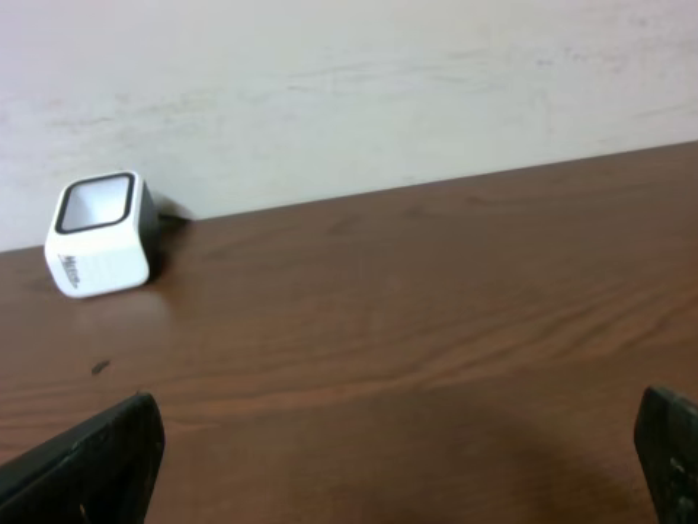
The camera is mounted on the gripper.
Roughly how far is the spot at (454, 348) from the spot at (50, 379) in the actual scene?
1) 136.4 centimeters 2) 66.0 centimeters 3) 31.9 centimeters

3) 31.9 centimeters

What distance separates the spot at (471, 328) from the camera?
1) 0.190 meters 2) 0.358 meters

2) 0.358 meters

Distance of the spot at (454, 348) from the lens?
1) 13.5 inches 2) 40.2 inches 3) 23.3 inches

1) 13.5 inches

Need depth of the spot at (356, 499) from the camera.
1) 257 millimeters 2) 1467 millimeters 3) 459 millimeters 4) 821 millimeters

1) 257 millimeters

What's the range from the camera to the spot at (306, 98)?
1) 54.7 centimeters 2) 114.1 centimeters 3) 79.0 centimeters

1) 54.7 centimeters

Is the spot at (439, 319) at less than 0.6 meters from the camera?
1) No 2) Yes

2) Yes

